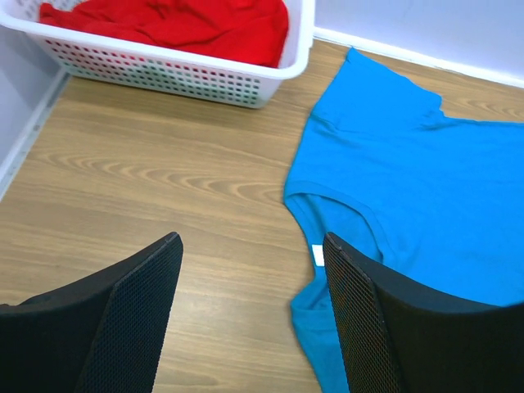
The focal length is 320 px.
side offset from the gripper to the basket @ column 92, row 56: Left: 8 inches
fingertip-to-cloth @ column 239, row 30 distance: 15 inches
